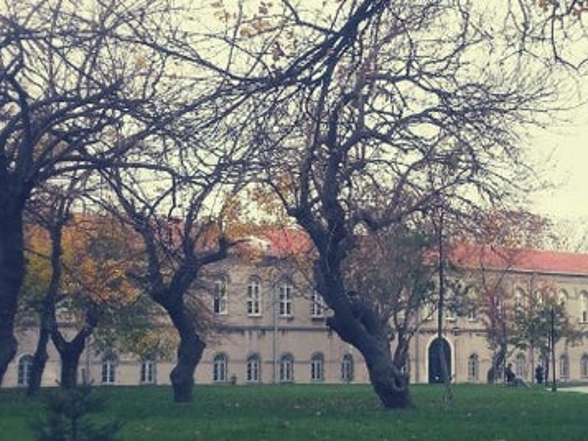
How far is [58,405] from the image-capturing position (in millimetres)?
11315

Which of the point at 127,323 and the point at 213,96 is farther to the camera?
the point at 127,323

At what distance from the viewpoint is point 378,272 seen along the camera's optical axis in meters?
37.1

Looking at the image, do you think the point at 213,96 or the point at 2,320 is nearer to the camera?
the point at 213,96

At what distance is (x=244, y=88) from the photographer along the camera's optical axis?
35.9 feet

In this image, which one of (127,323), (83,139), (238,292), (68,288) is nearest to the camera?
(83,139)

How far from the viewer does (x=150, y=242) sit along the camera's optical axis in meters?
19.6

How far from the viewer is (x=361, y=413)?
24928 millimetres

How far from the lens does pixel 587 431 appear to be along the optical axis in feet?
59.9

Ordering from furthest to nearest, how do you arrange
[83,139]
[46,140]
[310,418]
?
[310,418]
[46,140]
[83,139]

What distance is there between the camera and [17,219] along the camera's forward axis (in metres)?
16.9

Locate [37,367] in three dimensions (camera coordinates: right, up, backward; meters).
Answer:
(-8.75, -5.04, -34.98)

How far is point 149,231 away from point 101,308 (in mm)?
23371

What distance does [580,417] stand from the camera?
23.3 meters

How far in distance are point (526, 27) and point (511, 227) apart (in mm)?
14945

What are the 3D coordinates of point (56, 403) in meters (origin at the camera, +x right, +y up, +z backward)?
(-2.62, -2.03, -11.32)

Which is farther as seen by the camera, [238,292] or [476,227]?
[238,292]

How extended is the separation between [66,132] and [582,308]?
59150 mm

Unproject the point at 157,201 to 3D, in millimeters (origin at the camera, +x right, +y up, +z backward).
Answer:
(-1959, 273, -14616)

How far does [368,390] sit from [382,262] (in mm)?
11918

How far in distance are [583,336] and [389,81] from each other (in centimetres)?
5701

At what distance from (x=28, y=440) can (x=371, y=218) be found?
1165cm

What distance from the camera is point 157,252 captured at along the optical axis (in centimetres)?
2476
